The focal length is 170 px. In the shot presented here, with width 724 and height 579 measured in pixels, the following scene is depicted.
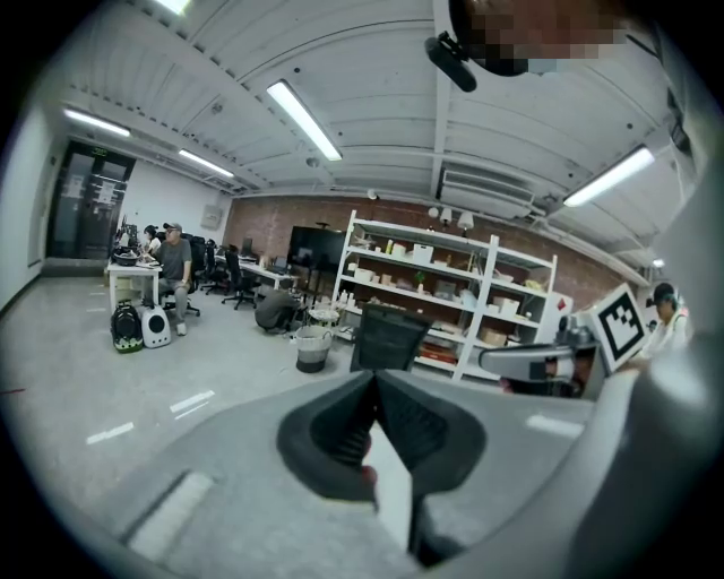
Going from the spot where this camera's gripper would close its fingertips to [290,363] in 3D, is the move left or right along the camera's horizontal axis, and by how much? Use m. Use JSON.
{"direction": "left", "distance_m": 0.820}

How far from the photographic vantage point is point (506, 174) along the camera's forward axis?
1.557m

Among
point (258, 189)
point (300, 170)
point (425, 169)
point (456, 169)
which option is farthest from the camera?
point (258, 189)

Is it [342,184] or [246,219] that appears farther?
[246,219]

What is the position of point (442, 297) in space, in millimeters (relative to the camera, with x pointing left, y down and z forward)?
(-966, 138, 2077)

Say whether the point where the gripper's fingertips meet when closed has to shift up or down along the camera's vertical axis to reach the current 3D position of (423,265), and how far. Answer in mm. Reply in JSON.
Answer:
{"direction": "up", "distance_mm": 326}

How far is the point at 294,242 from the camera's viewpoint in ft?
8.925

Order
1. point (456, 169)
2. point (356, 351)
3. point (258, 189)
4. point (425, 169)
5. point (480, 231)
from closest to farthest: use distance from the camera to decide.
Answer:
point (356, 351), point (456, 169), point (425, 169), point (480, 231), point (258, 189)

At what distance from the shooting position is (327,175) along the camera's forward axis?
2.699m

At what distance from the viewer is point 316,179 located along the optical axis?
299.6cm

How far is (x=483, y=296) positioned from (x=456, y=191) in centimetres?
141.1

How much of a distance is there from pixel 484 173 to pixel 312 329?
2.814 m

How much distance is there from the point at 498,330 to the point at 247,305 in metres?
4.243

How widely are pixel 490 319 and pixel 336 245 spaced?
261.2 centimetres

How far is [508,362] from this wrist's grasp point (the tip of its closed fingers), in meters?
0.154

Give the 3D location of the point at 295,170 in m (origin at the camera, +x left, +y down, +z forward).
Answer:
(1.351, -2.214, 2.704)

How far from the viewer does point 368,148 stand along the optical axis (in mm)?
1834

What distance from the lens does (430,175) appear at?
218.7cm

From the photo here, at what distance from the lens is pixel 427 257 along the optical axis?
2.044m

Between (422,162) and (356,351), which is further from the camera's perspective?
(422,162)

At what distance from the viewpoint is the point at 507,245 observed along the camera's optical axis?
218.9cm

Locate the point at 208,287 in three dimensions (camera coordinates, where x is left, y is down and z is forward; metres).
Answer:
(3.216, 0.011, 2.717)

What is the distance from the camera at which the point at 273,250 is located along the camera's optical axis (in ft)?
10.898

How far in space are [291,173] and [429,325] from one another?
363.3 cm

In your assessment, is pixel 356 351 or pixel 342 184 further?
pixel 342 184

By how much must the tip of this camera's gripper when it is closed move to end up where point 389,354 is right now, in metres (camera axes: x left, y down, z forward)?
(-0.149, 0.423, 1.041)

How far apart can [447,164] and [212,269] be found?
4.266m
